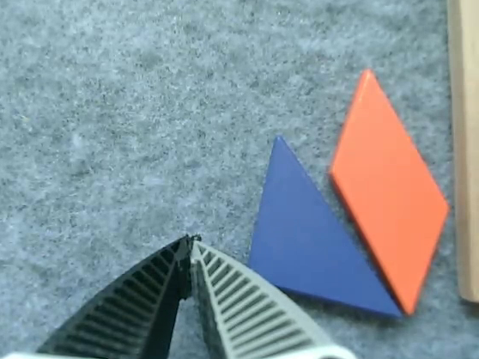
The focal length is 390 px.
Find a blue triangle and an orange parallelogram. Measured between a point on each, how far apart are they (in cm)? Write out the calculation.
Blue triangle: at (304, 252), depth ≈ 11.7 cm
Orange parallelogram: at (388, 189), depth ≈ 11.5 cm
Difference across the image ≈ 3.1 cm
Depth difference = 11.7 - 11.5 = 0.2 cm
Straight-line distance = √(difference across the image² + depth difference²) = √(3.1² + 0.2²) = 3.1 cm
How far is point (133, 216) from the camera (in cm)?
13.5
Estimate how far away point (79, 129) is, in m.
0.139
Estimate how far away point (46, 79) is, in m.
0.142
